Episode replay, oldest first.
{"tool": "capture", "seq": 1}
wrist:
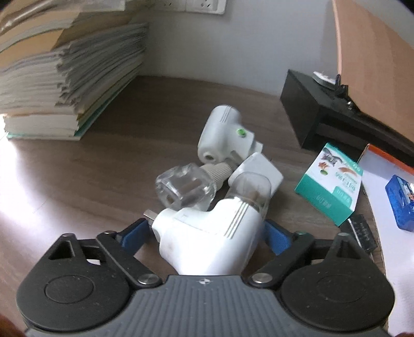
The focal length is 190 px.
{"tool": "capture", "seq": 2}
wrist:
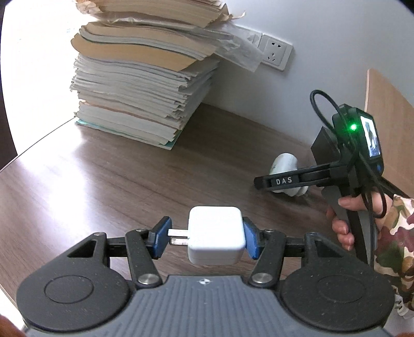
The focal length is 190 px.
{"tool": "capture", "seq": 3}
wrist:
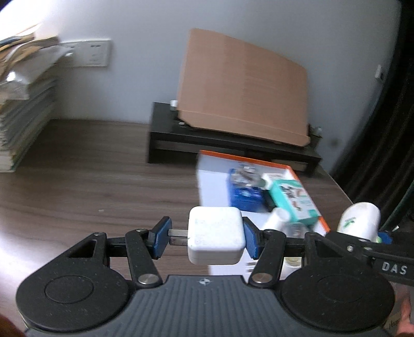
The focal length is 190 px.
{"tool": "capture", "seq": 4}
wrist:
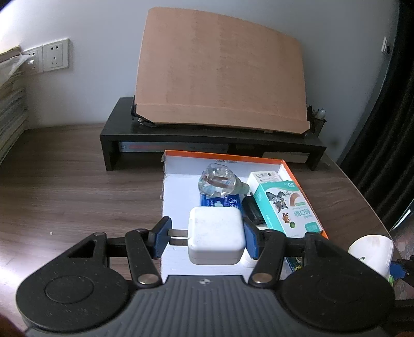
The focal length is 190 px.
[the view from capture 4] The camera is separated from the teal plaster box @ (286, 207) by 10.0 inches.
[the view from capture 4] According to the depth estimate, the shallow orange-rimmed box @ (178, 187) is 12.9 inches from the camera.
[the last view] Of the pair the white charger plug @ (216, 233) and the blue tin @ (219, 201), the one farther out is the blue tin.
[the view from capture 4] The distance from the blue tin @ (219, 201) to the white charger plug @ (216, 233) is 5.7 inches.
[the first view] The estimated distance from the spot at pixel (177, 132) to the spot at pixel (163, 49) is 10.8 inches.
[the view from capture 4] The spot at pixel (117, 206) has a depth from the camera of 10.9 inches.
